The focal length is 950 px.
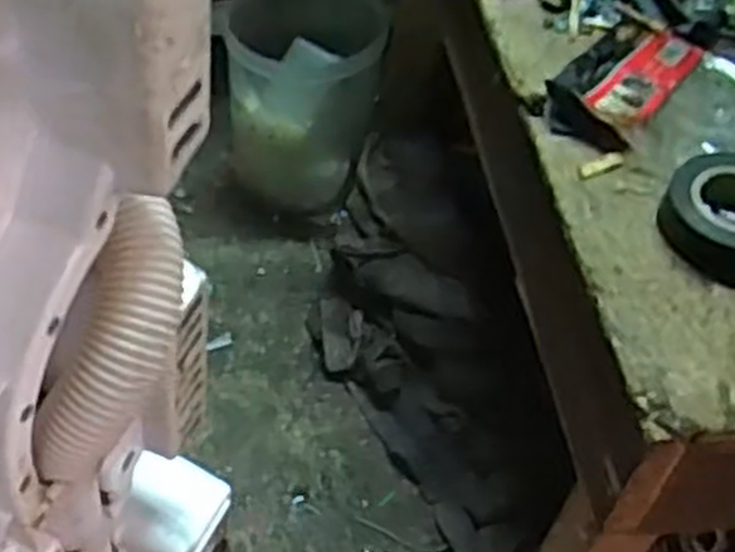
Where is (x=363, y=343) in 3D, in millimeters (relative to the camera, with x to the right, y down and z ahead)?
(-4, 56, 778)

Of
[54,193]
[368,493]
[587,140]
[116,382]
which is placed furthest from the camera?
[368,493]

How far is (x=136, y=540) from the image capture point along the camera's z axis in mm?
522

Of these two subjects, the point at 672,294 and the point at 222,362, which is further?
the point at 222,362

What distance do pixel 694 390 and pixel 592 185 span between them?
0.393 ft

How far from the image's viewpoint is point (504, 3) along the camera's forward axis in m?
0.577

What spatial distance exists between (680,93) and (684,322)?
152mm

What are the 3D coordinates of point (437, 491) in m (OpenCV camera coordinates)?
(0.053, 0.166, 0.729)

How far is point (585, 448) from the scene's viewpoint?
47.8 cm

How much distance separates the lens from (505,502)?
2.326ft

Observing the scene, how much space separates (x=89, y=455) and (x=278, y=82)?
50.3 centimetres

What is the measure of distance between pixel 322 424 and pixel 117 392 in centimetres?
43.2

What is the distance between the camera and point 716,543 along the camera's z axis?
61.1 cm

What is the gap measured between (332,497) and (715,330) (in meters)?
0.371

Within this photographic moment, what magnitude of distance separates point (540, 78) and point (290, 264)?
0.386m

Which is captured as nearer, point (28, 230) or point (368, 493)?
point (28, 230)

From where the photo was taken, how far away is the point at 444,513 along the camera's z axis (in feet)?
2.352

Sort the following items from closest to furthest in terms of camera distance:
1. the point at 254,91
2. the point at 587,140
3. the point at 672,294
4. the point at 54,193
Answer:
the point at 54,193
the point at 672,294
the point at 587,140
the point at 254,91

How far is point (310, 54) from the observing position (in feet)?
2.671

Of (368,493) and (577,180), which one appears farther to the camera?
(368,493)

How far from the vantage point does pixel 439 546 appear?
0.703 metres

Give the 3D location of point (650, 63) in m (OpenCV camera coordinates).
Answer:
(0.149, -0.112, 0.536)

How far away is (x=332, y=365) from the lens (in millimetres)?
783
